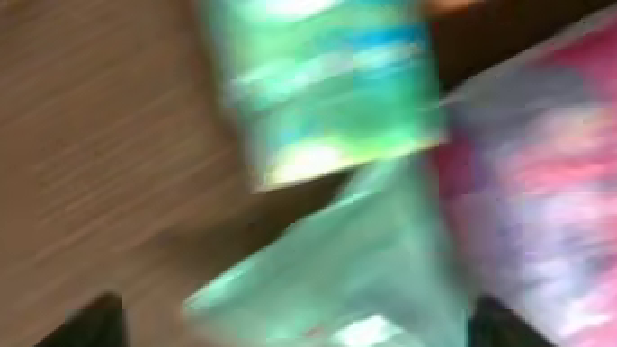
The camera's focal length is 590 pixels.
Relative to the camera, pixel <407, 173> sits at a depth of 19.4 centimeters.
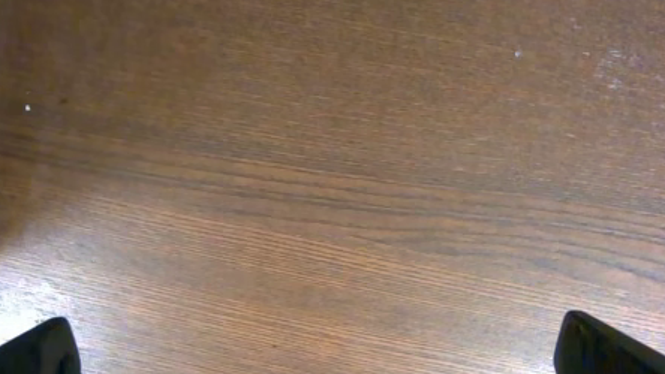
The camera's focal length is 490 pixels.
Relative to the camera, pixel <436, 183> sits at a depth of 27.5 centimeters.
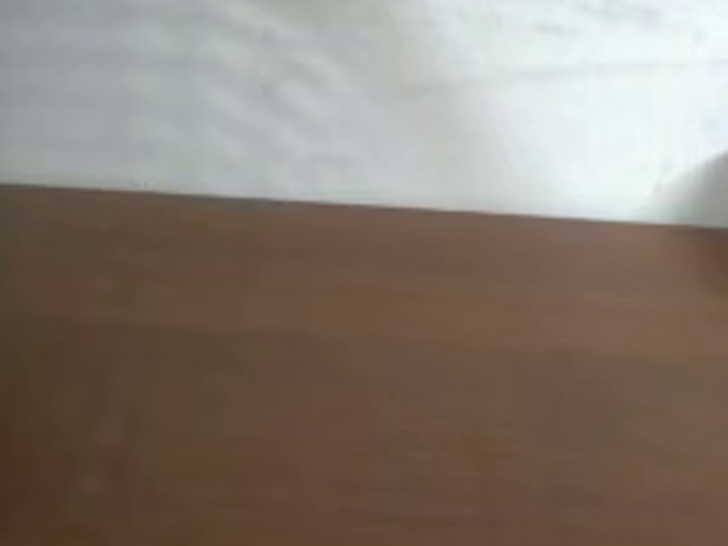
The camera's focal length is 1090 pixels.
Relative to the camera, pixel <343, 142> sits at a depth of 62.4 centimeters.
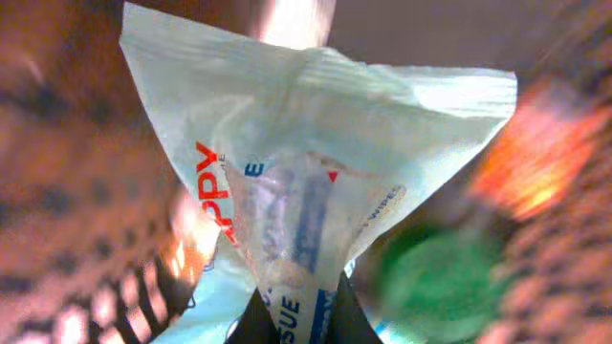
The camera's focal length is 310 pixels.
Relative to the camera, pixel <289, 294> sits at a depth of 6.9 centimeters.
